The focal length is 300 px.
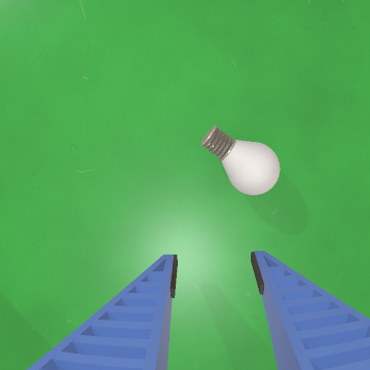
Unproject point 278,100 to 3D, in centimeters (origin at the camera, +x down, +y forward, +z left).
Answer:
(-4.5, 14.9, -4.9)

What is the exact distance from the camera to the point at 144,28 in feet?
0.455

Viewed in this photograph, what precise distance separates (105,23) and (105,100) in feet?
0.137

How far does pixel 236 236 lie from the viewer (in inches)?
6.14

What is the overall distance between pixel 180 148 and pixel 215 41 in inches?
2.31

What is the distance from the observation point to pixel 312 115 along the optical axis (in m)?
0.152

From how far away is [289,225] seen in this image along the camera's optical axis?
15.8 cm

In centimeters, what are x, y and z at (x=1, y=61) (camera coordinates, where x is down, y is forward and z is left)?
(-6.6, 13.3, 10.0)

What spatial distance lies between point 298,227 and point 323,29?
0.384 ft

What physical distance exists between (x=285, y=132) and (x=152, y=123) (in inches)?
2.72

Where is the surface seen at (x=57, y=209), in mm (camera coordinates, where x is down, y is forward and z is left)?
(12, 146, 66)

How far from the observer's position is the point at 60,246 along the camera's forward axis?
0.148 metres

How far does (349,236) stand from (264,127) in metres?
0.086

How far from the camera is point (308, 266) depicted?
0.162 m

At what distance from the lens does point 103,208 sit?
0.486 ft

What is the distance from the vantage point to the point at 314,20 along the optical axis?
14.5cm

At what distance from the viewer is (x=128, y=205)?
14.9cm
